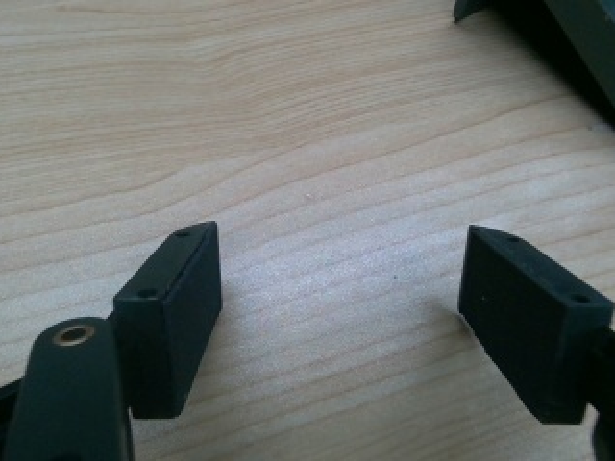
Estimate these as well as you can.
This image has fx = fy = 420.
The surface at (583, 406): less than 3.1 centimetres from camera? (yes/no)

No

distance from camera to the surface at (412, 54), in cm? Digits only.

16.5

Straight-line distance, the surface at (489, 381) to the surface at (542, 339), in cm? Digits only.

4.1

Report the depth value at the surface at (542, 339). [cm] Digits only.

7.0

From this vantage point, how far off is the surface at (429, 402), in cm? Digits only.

10.2

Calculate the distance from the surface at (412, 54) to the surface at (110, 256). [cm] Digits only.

13.3

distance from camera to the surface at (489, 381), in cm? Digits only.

10.6

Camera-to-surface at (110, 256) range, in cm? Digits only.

11.7

